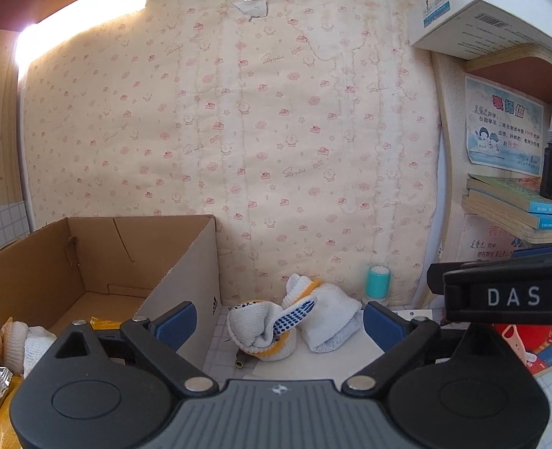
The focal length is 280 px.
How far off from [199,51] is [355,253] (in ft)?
0.920

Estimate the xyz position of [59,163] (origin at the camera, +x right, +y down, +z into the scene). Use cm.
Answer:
(-29.4, -8.7, 28.3)

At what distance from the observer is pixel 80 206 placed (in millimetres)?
304

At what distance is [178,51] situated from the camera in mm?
240

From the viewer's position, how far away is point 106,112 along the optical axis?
10.30 inches

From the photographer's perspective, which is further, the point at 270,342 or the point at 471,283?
the point at 270,342

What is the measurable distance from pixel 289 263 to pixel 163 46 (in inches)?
11.34

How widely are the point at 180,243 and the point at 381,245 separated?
0.228 metres

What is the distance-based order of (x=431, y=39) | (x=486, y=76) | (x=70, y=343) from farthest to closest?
(x=486, y=76) → (x=431, y=39) → (x=70, y=343)

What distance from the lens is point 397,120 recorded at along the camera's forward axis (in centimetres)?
24.7

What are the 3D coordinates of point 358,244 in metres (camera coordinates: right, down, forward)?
(0.092, 0.022, 0.298)

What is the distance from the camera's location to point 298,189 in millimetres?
282

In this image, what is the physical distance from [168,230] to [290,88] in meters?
0.200

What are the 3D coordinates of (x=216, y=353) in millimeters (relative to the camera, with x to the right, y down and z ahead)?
(-60, 128, 249)

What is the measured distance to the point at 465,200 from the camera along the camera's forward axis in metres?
0.241

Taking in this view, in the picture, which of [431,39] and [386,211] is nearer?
[431,39]

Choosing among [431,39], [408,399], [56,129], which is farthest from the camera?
[56,129]

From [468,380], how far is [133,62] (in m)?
0.368

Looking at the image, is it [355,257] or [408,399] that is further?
[355,257]

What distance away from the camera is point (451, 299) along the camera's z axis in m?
0.090

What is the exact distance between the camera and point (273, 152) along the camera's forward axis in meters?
0.270

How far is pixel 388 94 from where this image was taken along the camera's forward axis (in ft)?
0.786
